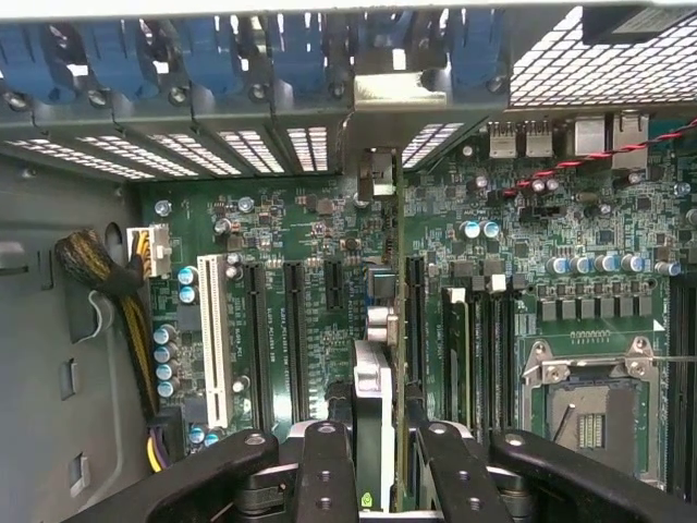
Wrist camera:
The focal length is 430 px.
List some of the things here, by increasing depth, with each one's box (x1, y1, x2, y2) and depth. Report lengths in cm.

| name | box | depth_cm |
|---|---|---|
| black yellow cable bundle | [56, 229, 159, 419] | 15.0 |
| white power connector | [126, 224, 172, 278] | 20.2 |
| white expansion slot | [197, 255, 232, 428] | 20.8 |
| blue capacitor | [178, 266, 198, 285] | 21.1 |
| blue capacitor | [179, 285, 197, 304] | 21.2 |
| blue capacitor | [152, 324, 176, 345] | 21.3 |
| blue capacitor | [154, 343, 176, 364] | 21.4 |
| black expansion slot | [406, 256, 428, 398] | 21.5 |
| blue capacitor | [157, 381, 175, 399] | 21.5 |
| black expansion slot | [244, 263, 274, 431] | 21.5 |
| black expansion slot | [283, 262, 310, 423] | 21.6 |
| blue capacitor | [460, 221, 480, 240] | 21.7 |
| black expansion slot | [323, 259, 344, 311] | 21.7 |
| blue capacitor | [481, 221, 500, 240] | 21.8 |
| blue capacitor | [188, 426, 206, 445] | 21.8 |
| blue capacitor | [204, 431, 220, 447] | 21.9 |
| black expansion slot | [500, 292, 517, 428] | 22.5 |
| green motherboard | [139, 135, 697, 486] | 22.6 |
| black expansion slot | [667, 275, 697, 503] | 23.3 |

